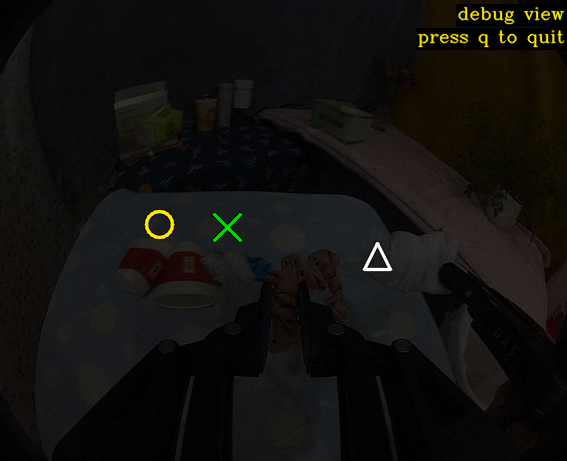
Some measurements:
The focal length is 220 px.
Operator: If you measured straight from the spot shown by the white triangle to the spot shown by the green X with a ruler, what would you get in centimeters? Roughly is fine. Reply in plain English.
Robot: Looks like 28 cm.
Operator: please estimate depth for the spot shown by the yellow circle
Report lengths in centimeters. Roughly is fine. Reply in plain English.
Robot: Maybe 36 cm.
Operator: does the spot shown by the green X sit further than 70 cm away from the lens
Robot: No
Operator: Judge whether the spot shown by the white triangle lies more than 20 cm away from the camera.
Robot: Yes
